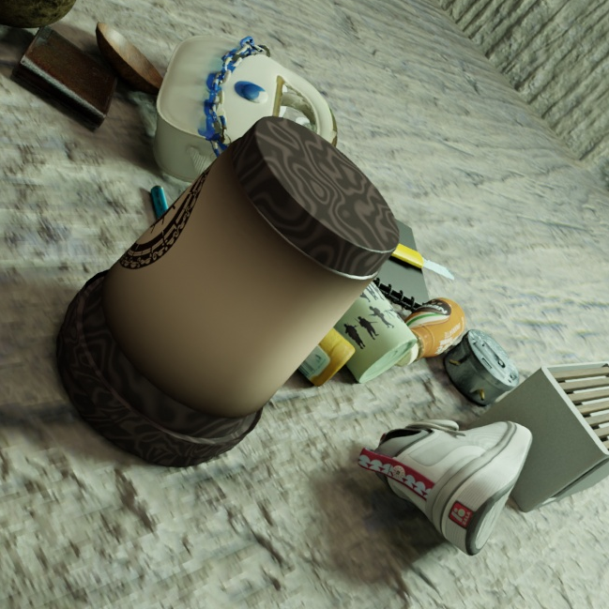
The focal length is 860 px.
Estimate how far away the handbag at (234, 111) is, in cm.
94.2
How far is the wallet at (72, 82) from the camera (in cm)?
90.3
